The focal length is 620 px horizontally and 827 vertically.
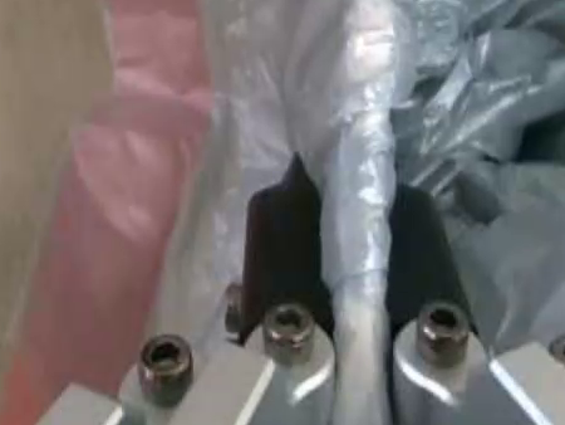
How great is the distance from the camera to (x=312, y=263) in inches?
4.51

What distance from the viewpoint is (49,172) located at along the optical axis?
36.1 centimetres

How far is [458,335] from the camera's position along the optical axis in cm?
9.3

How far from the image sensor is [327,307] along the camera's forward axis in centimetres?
10.8

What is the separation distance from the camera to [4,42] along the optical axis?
37.4cm

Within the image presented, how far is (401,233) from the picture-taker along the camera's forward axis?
118 mm

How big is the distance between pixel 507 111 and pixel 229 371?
124 mm

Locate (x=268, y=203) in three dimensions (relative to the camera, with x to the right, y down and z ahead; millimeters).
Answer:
(-3, -2, 128)

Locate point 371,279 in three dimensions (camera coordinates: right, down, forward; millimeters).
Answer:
(15, 8, 106)

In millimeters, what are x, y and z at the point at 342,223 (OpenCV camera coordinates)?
(10, 1, 111)

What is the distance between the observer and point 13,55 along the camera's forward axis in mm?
373

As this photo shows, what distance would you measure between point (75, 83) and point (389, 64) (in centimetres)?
29.7

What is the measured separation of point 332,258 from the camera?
0.110 m

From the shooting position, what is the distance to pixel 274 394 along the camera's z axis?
8.6 centimetres
